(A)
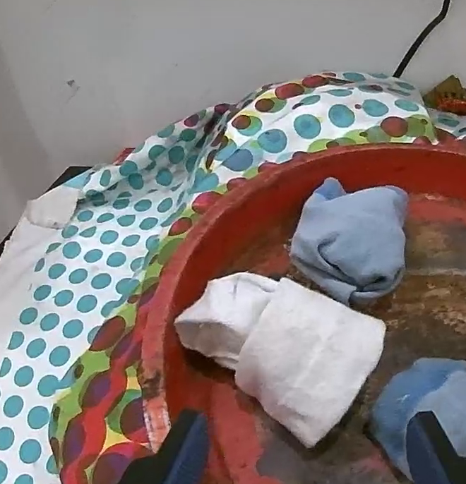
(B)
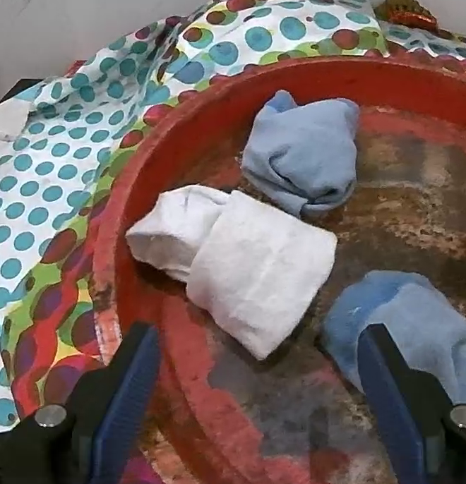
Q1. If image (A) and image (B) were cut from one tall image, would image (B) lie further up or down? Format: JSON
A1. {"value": "down"}

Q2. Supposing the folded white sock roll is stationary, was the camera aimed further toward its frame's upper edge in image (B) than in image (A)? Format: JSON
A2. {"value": "no"}

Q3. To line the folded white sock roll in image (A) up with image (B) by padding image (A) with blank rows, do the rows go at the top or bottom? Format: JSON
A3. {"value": "bottom"}

